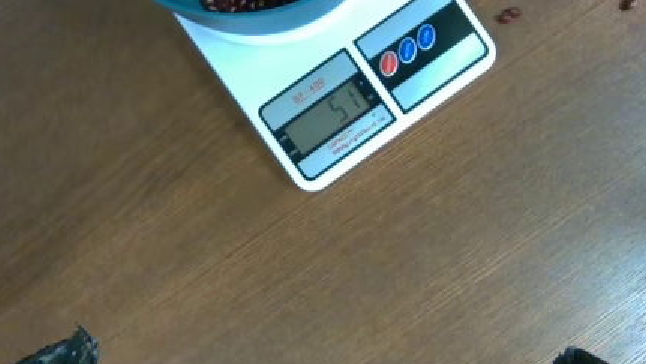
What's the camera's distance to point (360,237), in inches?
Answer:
12.3 in
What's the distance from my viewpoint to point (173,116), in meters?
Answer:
0.330 m
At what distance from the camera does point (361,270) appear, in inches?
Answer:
12.2 in
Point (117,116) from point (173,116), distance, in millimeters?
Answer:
38 mm
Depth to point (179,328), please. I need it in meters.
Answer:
0.312 m
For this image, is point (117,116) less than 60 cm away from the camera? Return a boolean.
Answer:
true
